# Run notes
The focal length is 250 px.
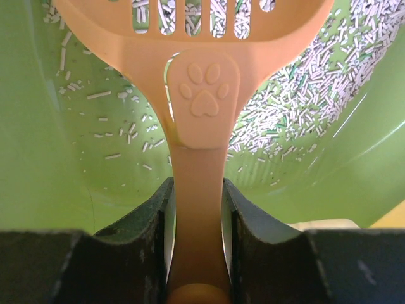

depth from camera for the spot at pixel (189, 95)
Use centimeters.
8.7 cm.

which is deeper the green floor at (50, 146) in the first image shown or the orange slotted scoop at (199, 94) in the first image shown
The green floor.

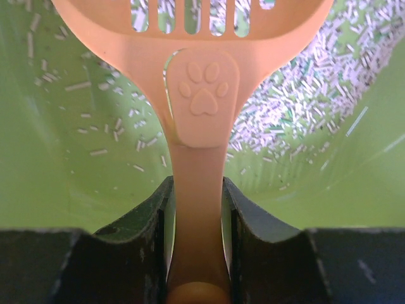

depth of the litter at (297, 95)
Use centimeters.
17.6 cm.

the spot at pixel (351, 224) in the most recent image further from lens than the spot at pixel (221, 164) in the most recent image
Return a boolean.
True

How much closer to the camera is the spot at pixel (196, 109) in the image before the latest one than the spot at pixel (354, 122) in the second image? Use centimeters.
11.3 cm.

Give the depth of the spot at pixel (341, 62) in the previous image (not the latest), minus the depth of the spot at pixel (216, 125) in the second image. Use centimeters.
8.8 cm.

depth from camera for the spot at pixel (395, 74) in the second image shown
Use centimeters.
17.4 cm.

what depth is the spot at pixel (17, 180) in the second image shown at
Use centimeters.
17.8 cm.

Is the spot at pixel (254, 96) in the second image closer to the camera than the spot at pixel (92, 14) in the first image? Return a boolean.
False

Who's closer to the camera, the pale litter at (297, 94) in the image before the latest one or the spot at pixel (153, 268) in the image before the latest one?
The spot at pixel (153, 268) in the image before the latest one.

